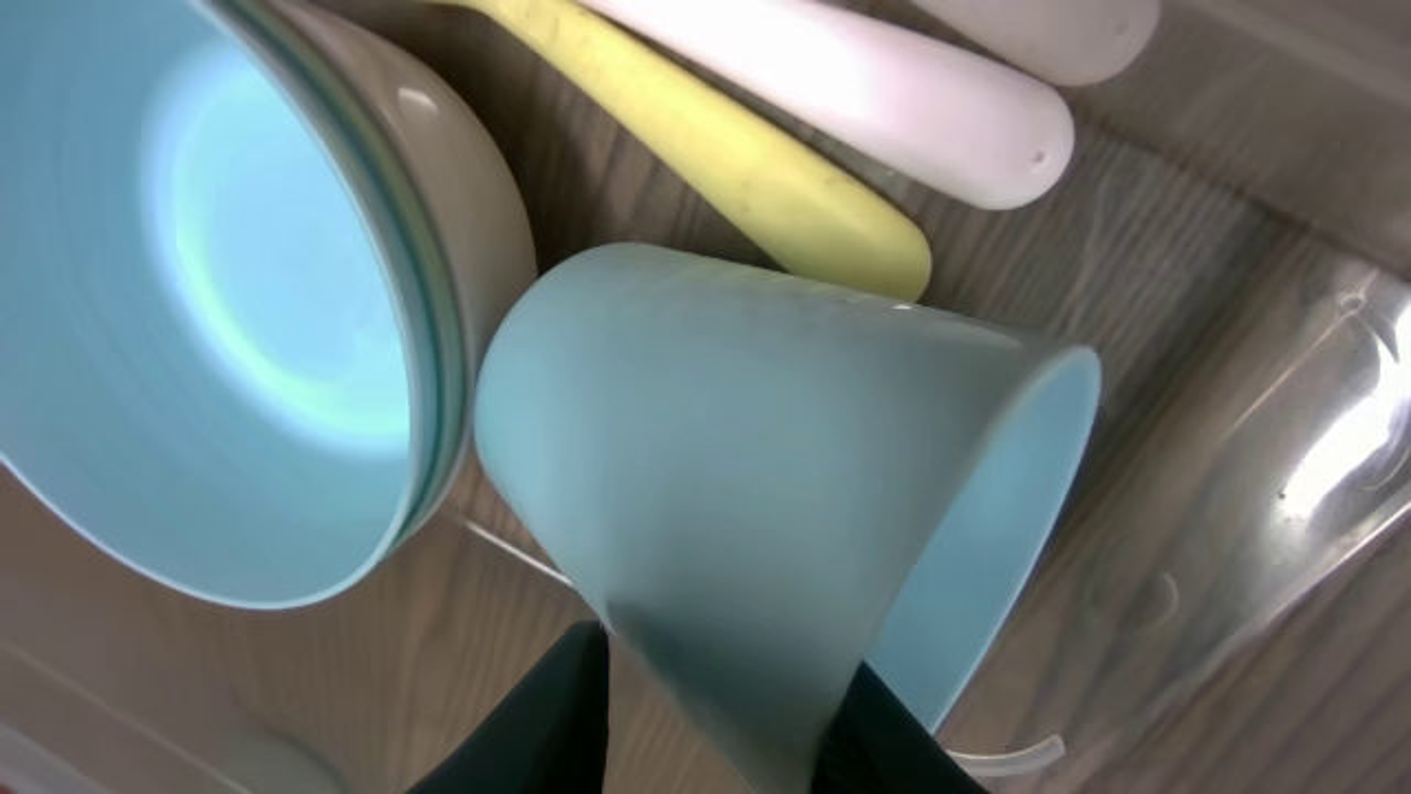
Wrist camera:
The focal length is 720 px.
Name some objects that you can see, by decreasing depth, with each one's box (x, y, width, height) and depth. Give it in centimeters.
1. white plastic utensil: [459, 518, 608, 261]; 18.0 cm
2. yellow plastic utensil: [430, 0, 500, 300]; 13.6 cm
3. white plastic utensil: [584, 0, 490, 210]; 12.1 cm

